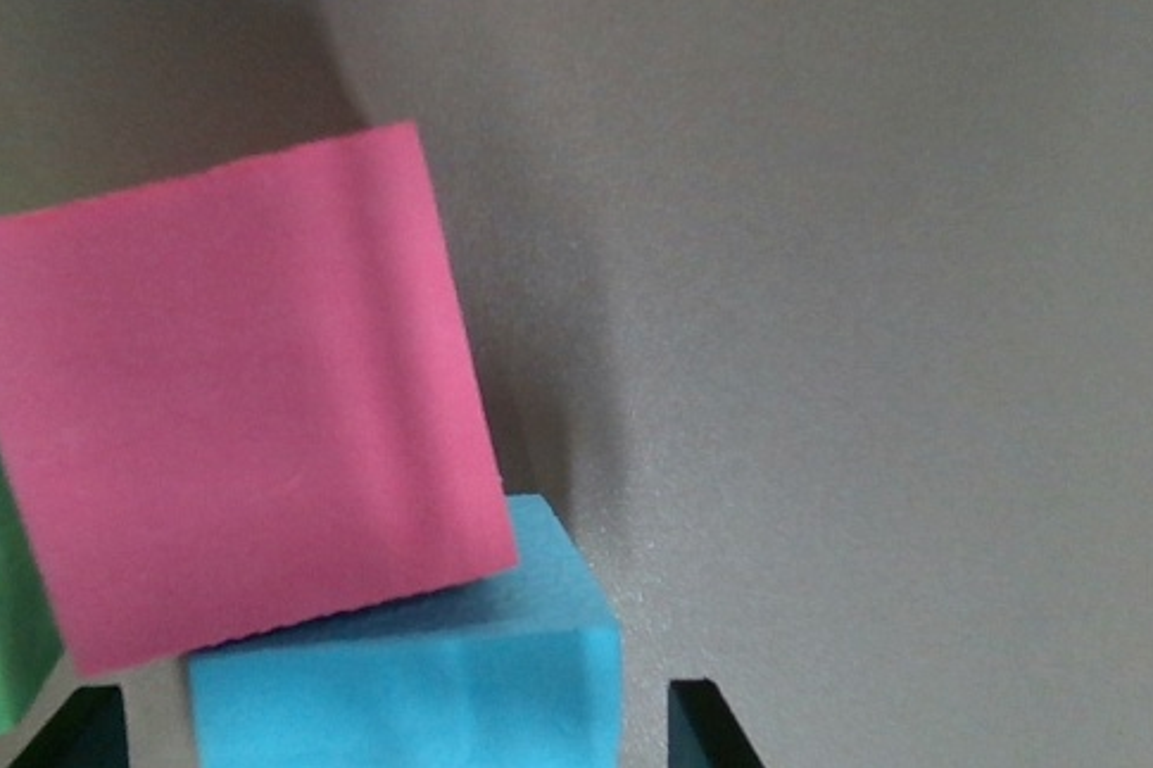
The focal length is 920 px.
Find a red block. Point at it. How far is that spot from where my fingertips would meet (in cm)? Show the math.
Where the fingertips would meet: at (398, 693), depth ≈ 16.4 cm
Red block: at (224, 372), depth ≈ 10.7 cm
Forward = object depth - fingertip depth = 10.7 - 16.4 = -5.7 cm
Right of the fingertips ≈ -1.6 cm
Down from the fingertips ≈ -5.8 cm
Distance = √(forward² + right² + down²) = √((-5.7)² + (-1.6)² + (-5.8)²) = 8.3 cm
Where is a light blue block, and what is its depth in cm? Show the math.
Pixel: (410, 759)
Edges: (196, 710), (619, 710)
Size in pixels = 619 - 196 = 423 px
Actual size ≈ 5.6 cm
Distance = focal length × actual size / size in pixels = 920 × 5.6 / 423 = 12.2 cm
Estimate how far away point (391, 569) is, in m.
0.12
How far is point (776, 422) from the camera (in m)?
0.18
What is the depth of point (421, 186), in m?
0.11
